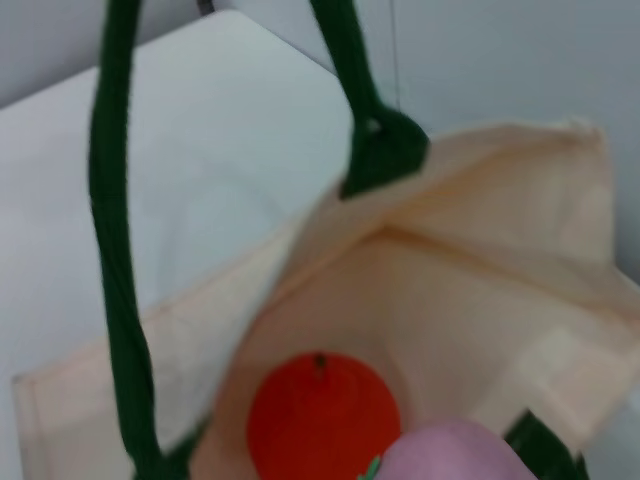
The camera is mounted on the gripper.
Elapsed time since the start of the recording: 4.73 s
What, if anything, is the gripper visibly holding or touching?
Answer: Nothing that can be clearly seen.
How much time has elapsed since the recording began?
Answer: The elapsed time is 4.73 seconds.
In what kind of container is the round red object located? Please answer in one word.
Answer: Bag
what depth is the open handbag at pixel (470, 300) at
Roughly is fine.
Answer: 0.41 m
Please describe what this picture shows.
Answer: An open cream-coloured fabric bag with green handles rests on a white surface, with a round red object and a rounded pink object visible at its opening.
